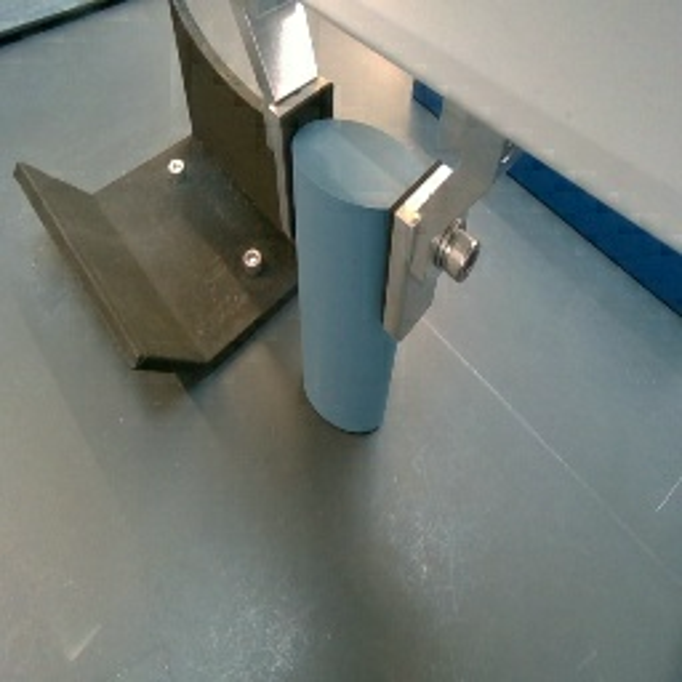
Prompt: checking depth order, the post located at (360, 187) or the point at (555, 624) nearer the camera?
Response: The post located at (360, 187) is closer to the camera.

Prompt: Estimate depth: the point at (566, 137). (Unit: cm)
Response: 6.6 centimetres from the camera.

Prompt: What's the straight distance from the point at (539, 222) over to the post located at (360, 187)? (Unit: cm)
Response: approx 19.1 centimetres

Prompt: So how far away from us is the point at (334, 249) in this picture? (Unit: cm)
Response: It's 13.1 centimetres away.

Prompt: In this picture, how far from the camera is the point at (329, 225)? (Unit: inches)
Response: Around 5.0 inches.

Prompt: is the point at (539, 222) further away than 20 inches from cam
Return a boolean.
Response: false

